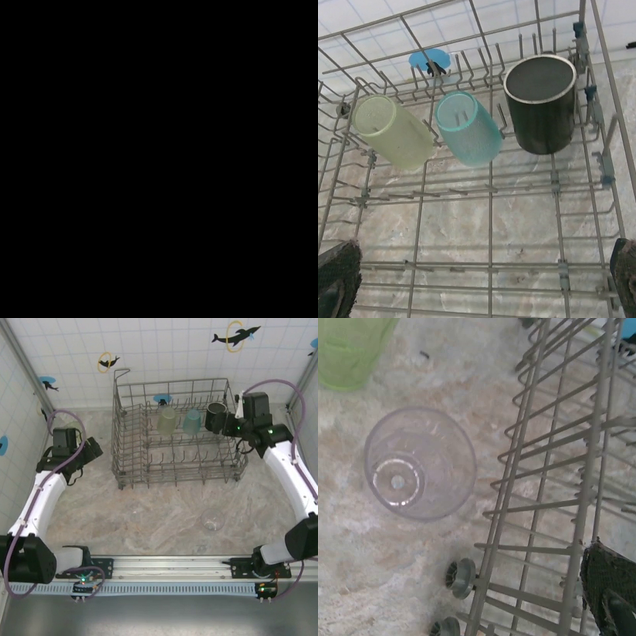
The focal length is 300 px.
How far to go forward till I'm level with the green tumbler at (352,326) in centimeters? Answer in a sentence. The fingertips would draw even with the green tumbler at (352,326) after a forward move of 14 centimeters.
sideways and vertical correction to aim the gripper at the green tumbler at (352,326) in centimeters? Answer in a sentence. For the TCP to aim directly at the green tumbler at (352,326), the required in-plane correction is 5 centimeters to the left and 6 centimeters up.
